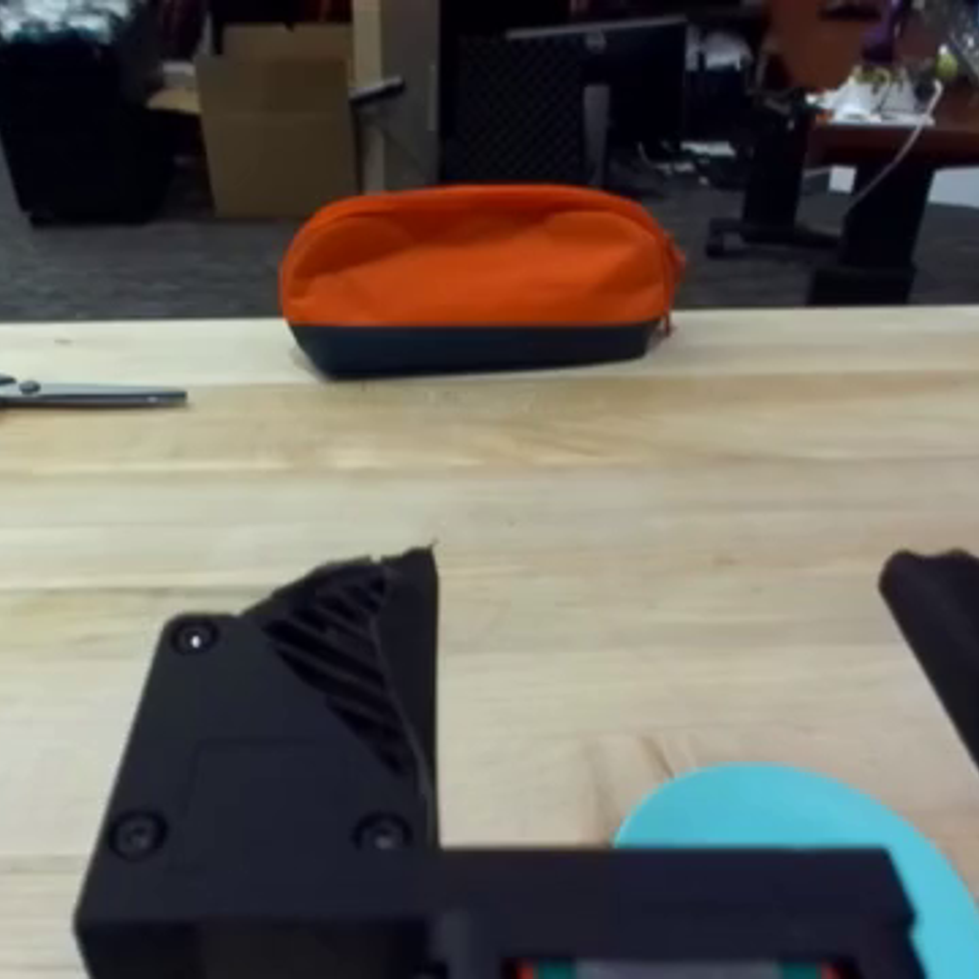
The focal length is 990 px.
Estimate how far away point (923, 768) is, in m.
0.359
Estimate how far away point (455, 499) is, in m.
0.497
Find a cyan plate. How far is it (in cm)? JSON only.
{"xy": [789, 809], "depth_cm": 33.7}
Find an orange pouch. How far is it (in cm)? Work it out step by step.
Position in the image: (482, 273)
Edge pixels: (277, 288), (682, 266)
Apparent size = sqrt((682 - 277)^2 + (288 - 266)^2) = 406 px
Actual size: about 24.4 cm
Depth = focal length * actual size / apparent size = 990 * 24.4 / 406 = 59.5 cm
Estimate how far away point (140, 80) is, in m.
3.105
